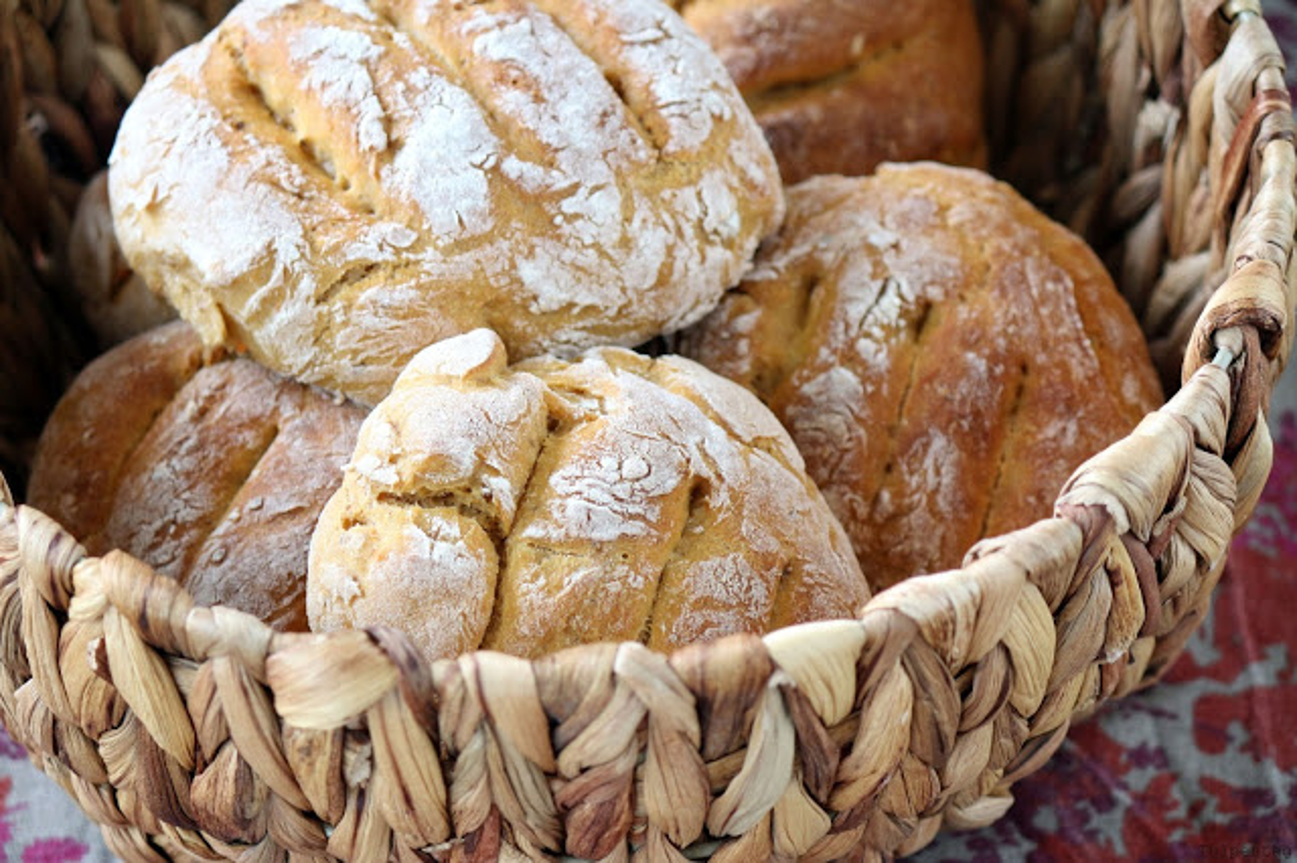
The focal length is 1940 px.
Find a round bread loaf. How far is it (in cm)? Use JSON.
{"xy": [574, 509], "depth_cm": 43.6}
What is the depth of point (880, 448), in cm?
51.7
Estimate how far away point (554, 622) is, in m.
0.428
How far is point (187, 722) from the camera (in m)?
0.395
